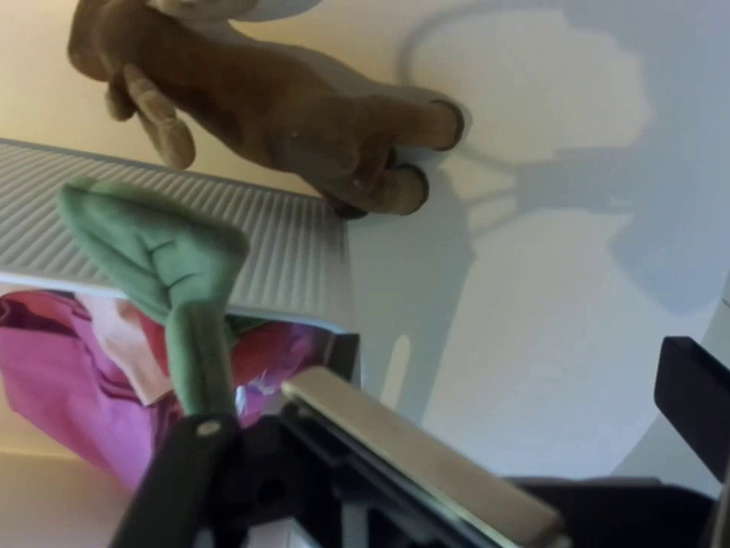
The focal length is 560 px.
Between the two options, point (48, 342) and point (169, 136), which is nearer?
point (169, 136)

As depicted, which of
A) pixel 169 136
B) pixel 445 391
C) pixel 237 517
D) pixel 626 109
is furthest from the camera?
pixel 445 391

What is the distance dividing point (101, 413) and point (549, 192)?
13.47 inches

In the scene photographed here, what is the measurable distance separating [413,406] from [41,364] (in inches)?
11.18

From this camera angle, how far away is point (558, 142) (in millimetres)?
368

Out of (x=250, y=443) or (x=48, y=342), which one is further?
(x=48, y=342)

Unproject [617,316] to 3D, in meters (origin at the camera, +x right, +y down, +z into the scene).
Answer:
(0.204, 0.034, 0.437)

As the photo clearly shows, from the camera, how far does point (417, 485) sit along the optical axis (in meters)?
0.083

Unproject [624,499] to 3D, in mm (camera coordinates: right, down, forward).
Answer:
(42, 37, 88)

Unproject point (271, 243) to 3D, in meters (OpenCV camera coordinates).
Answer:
(-0.051, -0.016, 0.312)

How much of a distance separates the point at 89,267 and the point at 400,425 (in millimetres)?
195

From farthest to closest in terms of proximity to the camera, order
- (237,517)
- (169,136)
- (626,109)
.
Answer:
(626,109) > (169,136) > (237,517)

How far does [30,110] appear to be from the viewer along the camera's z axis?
0.362 meters

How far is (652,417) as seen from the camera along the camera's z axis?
1.632 feet

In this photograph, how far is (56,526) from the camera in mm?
432

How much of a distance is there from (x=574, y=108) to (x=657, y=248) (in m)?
0.131

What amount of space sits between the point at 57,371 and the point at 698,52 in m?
0.471

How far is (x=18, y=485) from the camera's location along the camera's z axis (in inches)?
17.92

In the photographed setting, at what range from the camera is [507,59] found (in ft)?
1.121

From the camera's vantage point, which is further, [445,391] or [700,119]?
[445,391]

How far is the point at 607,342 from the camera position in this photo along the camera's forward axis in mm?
451

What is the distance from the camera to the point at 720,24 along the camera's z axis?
329 mm

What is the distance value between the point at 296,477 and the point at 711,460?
98 mm
